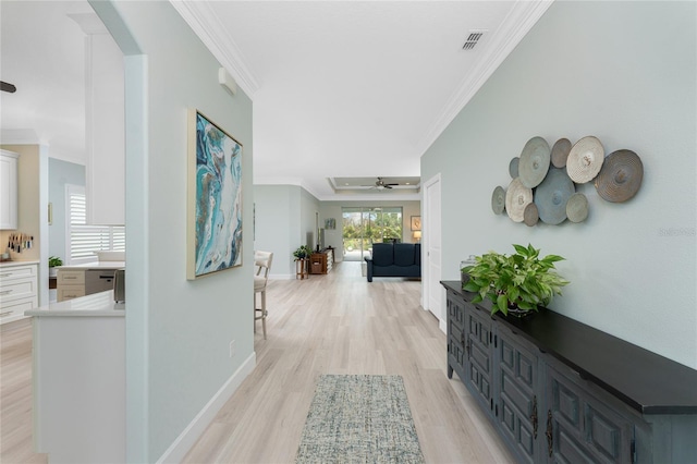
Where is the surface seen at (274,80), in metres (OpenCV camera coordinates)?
(-0.69, -1.43, 2.84)

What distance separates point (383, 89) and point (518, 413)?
2.83 metres

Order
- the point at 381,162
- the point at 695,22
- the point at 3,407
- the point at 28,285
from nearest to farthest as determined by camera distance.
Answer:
1. the point at 695,22
2. the point at 3,407
3. the point at 28,285
4. the point at 381,162

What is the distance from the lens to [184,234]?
1.77m

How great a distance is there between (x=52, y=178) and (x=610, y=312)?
23.0ft

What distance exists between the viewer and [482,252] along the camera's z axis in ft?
8.89

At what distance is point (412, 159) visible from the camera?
6012 millimetres

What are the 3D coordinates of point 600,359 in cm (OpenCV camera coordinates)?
(90, 45, 107)

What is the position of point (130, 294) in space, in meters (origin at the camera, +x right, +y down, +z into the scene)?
(-1.03, 0.29, 1.42)

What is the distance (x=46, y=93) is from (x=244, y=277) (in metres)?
2.86

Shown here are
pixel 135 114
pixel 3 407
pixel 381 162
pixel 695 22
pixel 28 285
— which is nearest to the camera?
pixel 695 22

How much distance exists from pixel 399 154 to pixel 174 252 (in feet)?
15.1

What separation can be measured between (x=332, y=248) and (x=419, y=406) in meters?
9.44

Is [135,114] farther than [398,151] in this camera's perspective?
No

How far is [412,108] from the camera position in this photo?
3486mm

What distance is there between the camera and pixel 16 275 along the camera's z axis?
4.05m

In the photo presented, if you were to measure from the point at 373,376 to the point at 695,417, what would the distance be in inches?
82.4

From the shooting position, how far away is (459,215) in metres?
3.31

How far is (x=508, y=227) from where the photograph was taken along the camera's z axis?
7.47 ft

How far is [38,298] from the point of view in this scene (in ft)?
14.2

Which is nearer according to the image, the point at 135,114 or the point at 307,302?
the point at 135,114

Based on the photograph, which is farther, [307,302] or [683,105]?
[307,302]

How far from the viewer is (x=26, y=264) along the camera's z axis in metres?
4.15
